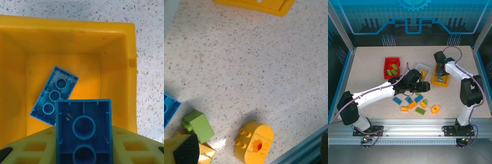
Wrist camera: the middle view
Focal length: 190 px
Tell me how much farther the gripper must advance to line up with the rounded orange brick at pixel (254, 144). I need it in millimetres.
125 mm

How far to the side of the end effector does the rounded orange brick at pixel (254, 144) lie (millimetres)?
8 mm left

left or right of the gripper, the small green brick at pixel (198, 125)?
Left

